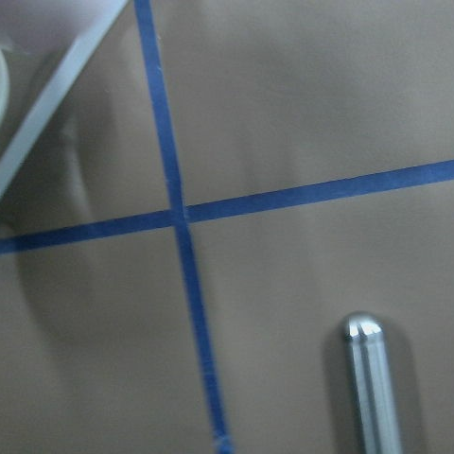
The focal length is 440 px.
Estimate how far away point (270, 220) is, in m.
0.243
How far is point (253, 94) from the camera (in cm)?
24.0
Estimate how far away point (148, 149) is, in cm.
25.6
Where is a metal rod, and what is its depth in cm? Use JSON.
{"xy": [377, 420], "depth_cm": 23.5}
